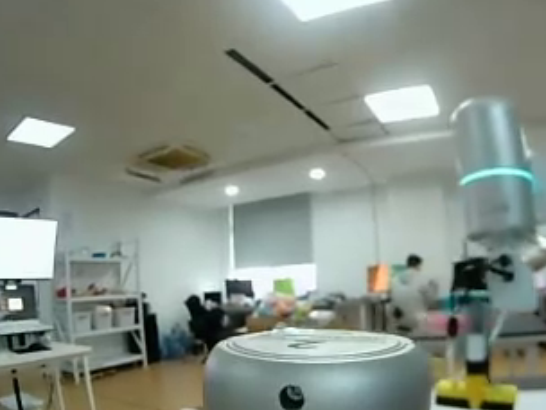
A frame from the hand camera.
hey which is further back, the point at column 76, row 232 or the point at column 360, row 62 point at column 76, row 232
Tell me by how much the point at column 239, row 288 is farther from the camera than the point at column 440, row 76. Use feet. 10.6
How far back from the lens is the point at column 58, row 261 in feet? 14.2
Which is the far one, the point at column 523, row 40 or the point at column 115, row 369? point at column 115, row 369
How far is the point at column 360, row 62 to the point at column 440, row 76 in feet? 2.4
